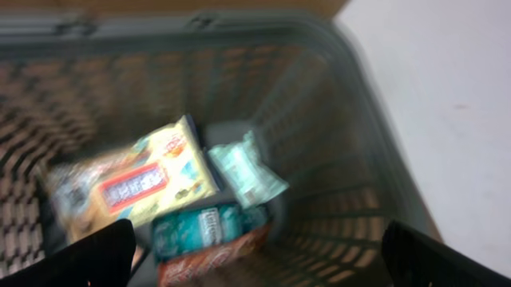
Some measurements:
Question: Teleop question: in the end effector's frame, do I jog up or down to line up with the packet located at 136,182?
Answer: down

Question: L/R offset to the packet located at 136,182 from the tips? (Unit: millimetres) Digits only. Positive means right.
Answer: -174

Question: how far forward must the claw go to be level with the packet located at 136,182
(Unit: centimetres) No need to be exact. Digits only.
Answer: 24

